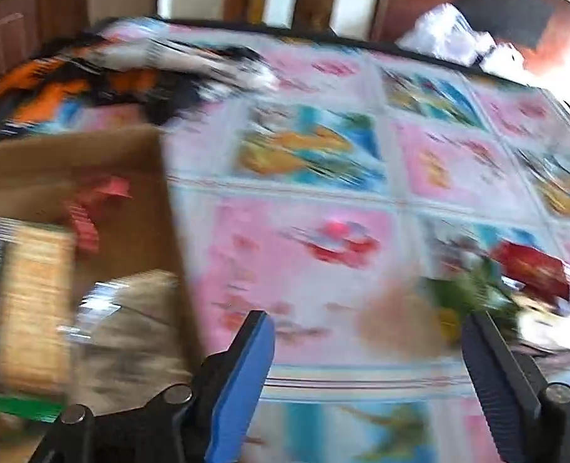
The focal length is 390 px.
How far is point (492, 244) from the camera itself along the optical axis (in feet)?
0.885

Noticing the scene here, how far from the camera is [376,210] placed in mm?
282

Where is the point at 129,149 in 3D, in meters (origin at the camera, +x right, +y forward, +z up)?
(-0.114, 0.257, 0.056)

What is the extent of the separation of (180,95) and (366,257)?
215 millimetres

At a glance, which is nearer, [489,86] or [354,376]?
[354,376]

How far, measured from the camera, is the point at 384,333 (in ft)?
0.699

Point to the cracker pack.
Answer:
(28, 302)

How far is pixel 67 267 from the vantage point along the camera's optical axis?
181 millimetres

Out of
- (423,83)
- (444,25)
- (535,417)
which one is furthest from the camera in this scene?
(444,25)

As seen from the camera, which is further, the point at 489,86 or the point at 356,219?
the point at 489,86

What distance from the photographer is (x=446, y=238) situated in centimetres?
27.0

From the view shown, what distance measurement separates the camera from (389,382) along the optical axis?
192mm

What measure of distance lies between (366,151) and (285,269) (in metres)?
0.153

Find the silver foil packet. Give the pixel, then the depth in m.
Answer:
(134, 327), 0.175 m

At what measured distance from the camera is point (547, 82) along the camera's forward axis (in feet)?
5.029

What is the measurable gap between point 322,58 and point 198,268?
351 mm

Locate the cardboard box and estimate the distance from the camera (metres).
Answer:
[40, 171], 0.243 metres

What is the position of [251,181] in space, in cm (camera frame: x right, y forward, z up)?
(-2.6, 29.1, 3.8)

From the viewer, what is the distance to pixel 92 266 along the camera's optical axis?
21.4 cm

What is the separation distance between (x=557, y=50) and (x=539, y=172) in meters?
1.692
